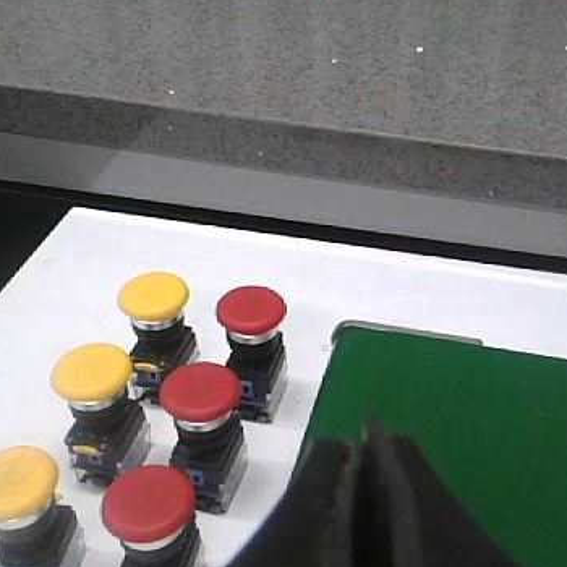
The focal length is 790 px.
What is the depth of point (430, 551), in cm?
8.4
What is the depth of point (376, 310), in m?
0.549
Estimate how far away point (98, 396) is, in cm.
38.4
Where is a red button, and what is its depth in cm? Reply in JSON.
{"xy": [148, 504], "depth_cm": 33.7}
